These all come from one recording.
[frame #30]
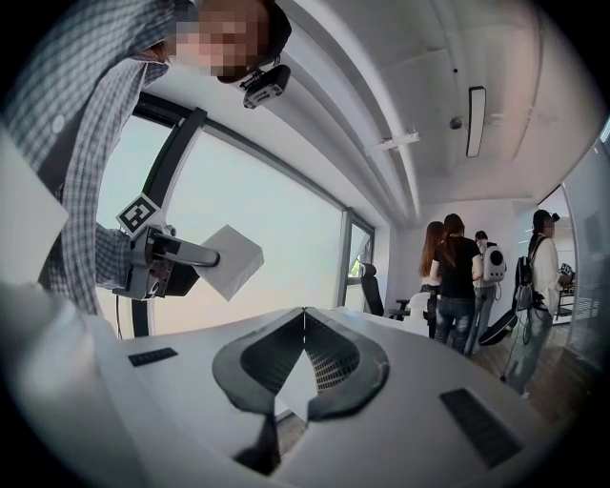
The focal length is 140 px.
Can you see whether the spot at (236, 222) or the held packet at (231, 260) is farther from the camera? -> the spot at (236, 222)
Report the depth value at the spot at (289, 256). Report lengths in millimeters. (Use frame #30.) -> about 1168 millimetres
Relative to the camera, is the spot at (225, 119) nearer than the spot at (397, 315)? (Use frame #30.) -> yes
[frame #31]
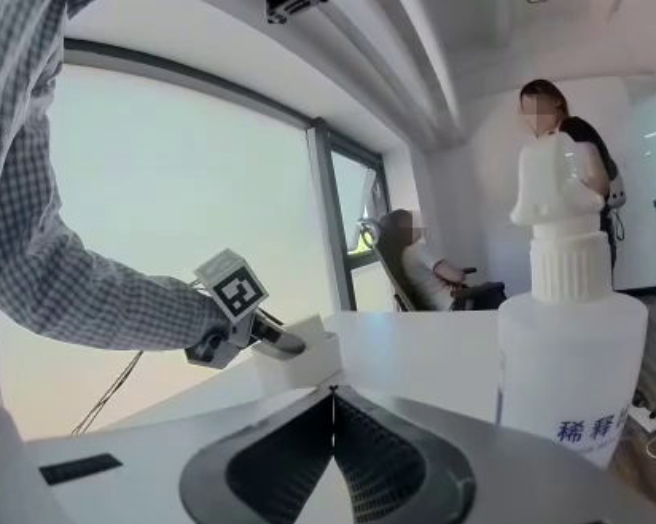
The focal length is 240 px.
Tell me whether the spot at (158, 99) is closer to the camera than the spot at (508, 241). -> yes
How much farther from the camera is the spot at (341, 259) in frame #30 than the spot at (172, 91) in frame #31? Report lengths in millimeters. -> 852 millimetres
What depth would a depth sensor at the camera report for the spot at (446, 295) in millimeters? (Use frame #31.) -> about 1174 millimetres
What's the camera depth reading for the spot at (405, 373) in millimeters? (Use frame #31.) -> about 401 millimetres
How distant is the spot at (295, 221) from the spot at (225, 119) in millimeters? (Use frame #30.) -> about 899 millimetres
